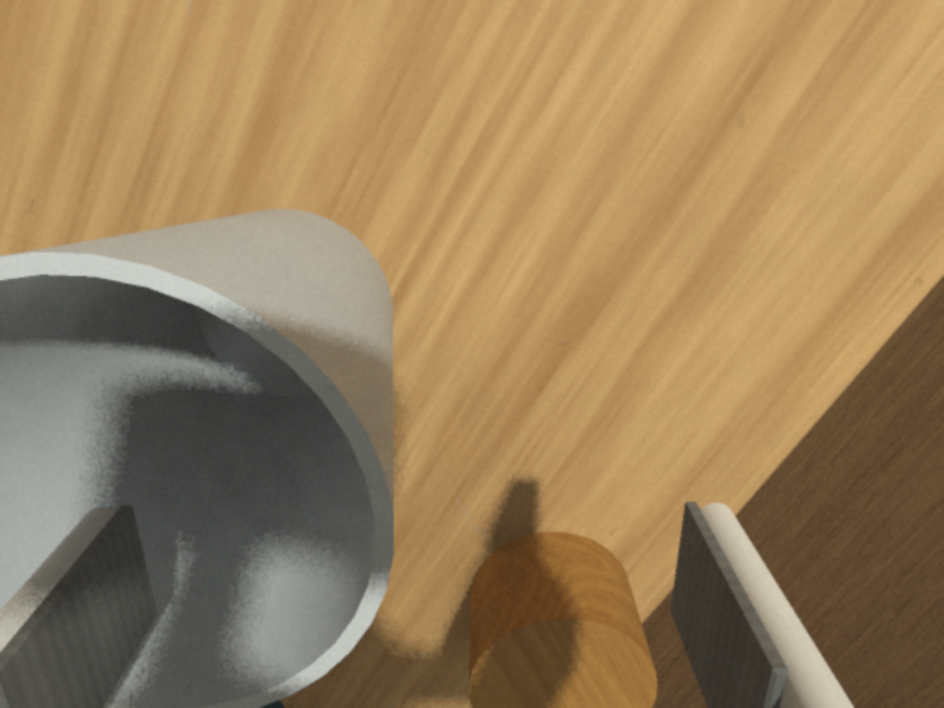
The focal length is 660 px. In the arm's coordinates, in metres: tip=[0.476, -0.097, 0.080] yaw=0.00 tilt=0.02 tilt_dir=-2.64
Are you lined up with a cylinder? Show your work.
Cylinder: pixel (556, 629)
Spot straight below the gripper: (441, 352)
Error right in the image ~ 0.034 m
Error up in the image ~ -0.069 m
Image right, in the arm's axes = (cos(yaw), sin(yaw)) = (cos(0.00), sin(0.00)) = (1.000, 0.000)
Image up, in the arm's axes = (-sin(yaw), cos(yaw)) = (0.000, 1.000)
Move = error right * image right + error up * image up = 0.034 * (1.000, 0.000) + (-0.069) * (0.000, 1.000) = (0.034, -0.069) m
New position = tip + move = (0.476, -0.097) + (0.034, -0.069) = (0.510, -0.166) m
Length of the move = sqrt(0.034**2 + (-0.069)**2) = 0.077 m
Lined up (within 0.02 m)? 0.077 >= 0.02, so no
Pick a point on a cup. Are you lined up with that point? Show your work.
Cup: pixel (208, 440)
Spot straight below the gripper: (441, 352)
Error right in the image ~ -0.060 m
Error up in the image ~ -0.013 m
Image right, in the arm's axes = (cos(yaw), sin(yaw)) = (cos(0.00), sin(0.00)) = (1.000, 0.000)
Image up, in the arm's axes = (-sin(yaw), cos(yaw)) = (0.000, 1.000)
Move = error right * image right + error up * image up = -0.060 * (1.000, 0.000) + (-0.013) * (0.000, 1.000) = (-0.060, -0.013) m
New position = tip + move = (0.476, -0.097) + (-0.060, -0.013) = (0.416, -0.110) m
Length of the move = sqrt((-0.060)**2 + (-0.013)**2) = 0.061 m
Lined up (within 0.02 m)? 0.061 >= 0.02, so no
